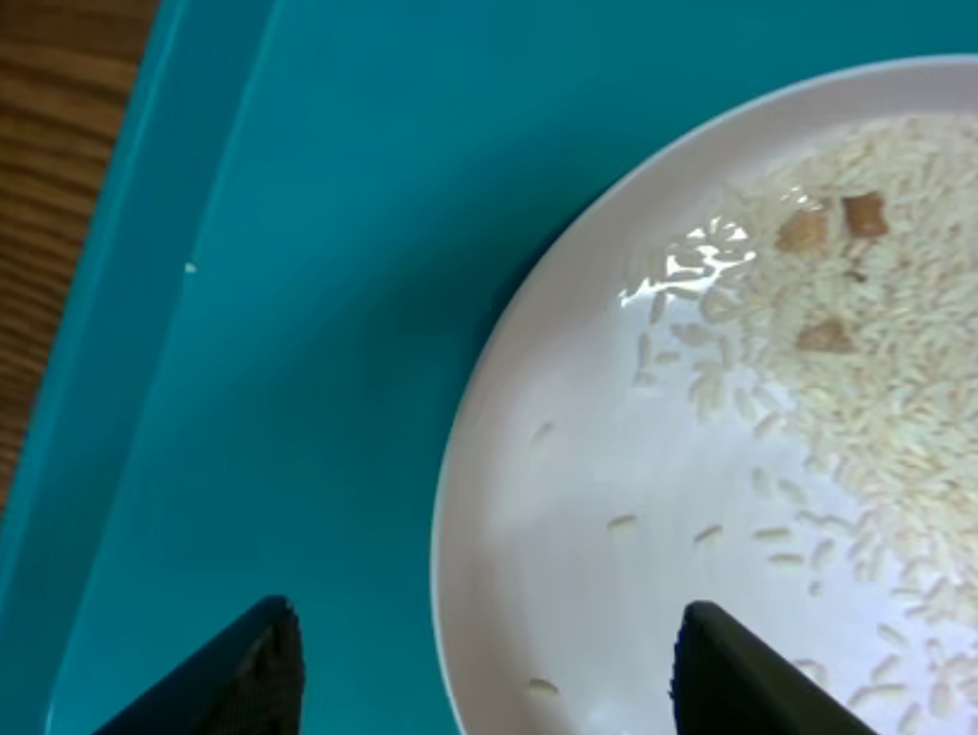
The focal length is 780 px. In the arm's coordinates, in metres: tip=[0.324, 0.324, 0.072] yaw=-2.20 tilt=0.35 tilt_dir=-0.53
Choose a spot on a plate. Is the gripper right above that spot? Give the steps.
Plate: at (605, 524)
Spot straight below the gripper: (498, 496)
Gap right in the picture: about 0.022 m
Gap up in the picture: about -0.005 m
Picture right, in the arm's axes = (cos(yaw), sin(yaw)) = (cos(-2.20), sin(-2.20)) = (-0.589, -0.808)
Picture up, in the arm's axes = (-sin(yaw), cos(yaw)) = (0.808, -0.589)
Move = gap right * picture right + gap up * picture up = 0.022 * (-0.589, -0.808) + (-0.005) * (0.808, -0.589) = (-0.017, -0.015) m
New position = tip + move = (0.324, 0.324) + (-0.017, -0.015) = (0.307, 0.309) m
Distance to move = sqrt((-0.017)^2 + (-0.015)^2) = 0.023 m
Lined up (within 0.02 m)? 0.023 >= 0.02, so no
